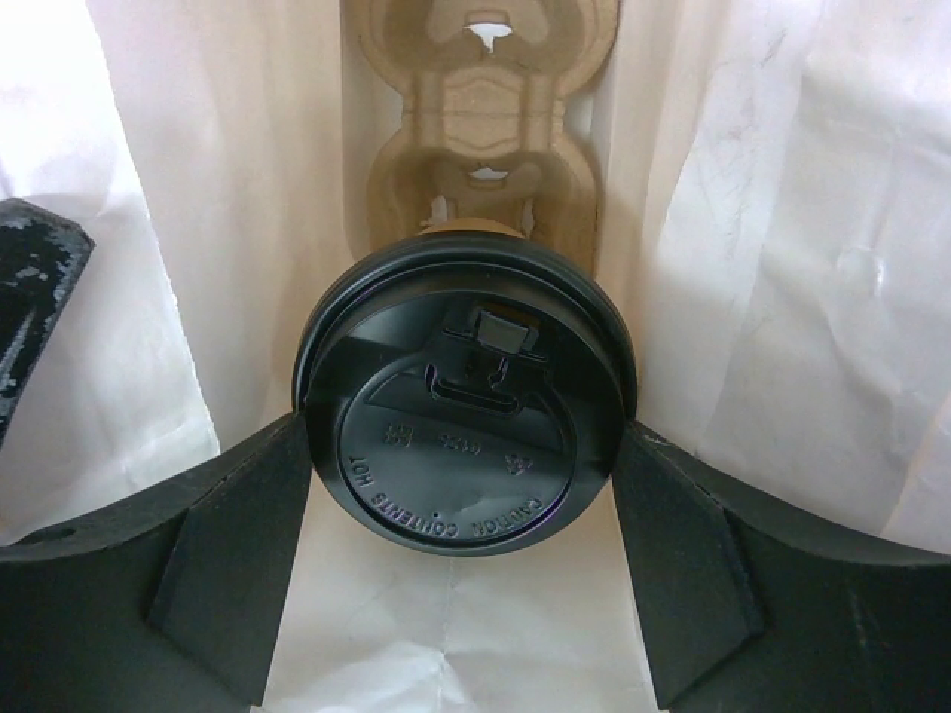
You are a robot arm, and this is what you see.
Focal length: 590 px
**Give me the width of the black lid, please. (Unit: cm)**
roughly 8 cm

